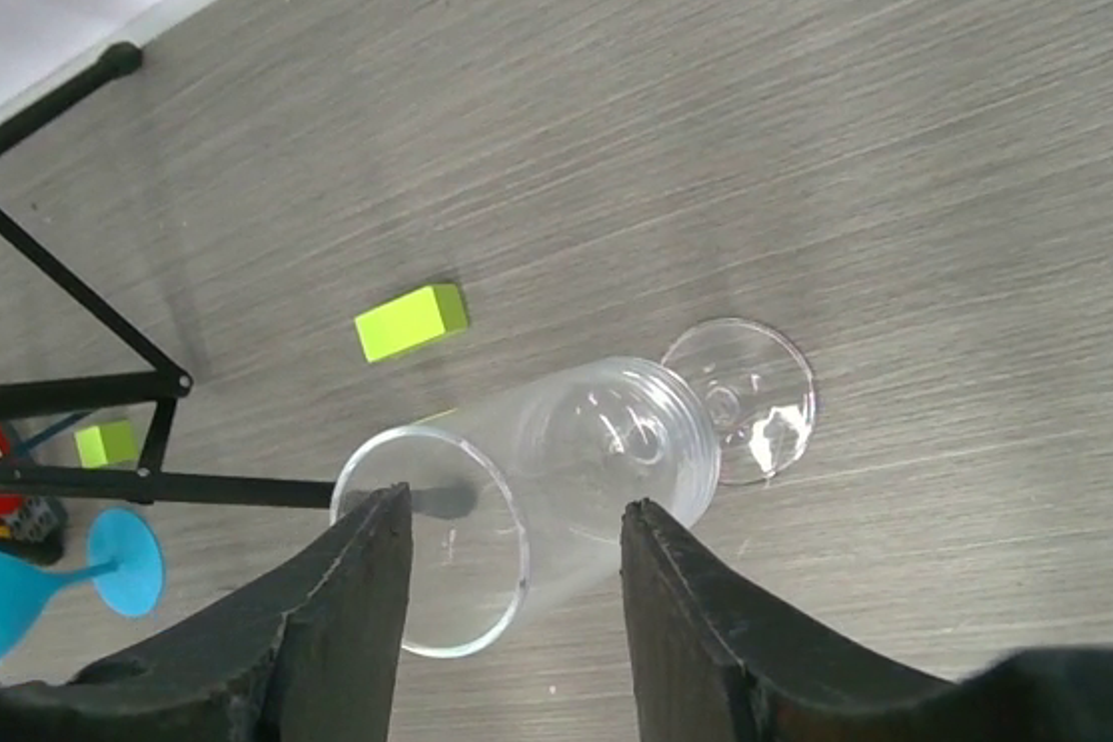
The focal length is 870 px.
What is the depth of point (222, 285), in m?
0.515
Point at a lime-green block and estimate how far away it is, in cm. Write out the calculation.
Position in the image: (424, 315)
Endpoints: (361, 340), (463, 300)
Apparent size = sqrt((463 - 361)^2 + (340 - 300)^2) = 110 px
Actual size: about 5.6 cm
Depth = focal length * actual size / apparent size = 870 * 5.6 / 110 = 44.3 cm
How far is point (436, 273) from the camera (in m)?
0.446
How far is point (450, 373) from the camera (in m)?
0.449
